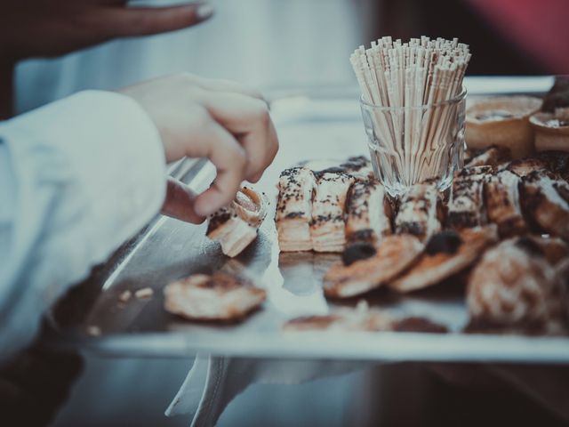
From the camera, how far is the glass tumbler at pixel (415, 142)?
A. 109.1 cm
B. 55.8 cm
B.
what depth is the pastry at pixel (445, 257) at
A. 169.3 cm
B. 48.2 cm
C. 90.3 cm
B.
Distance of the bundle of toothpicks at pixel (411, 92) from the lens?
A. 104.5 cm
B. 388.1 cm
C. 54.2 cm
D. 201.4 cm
C.
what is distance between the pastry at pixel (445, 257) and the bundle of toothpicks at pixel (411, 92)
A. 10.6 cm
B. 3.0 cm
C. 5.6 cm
A.
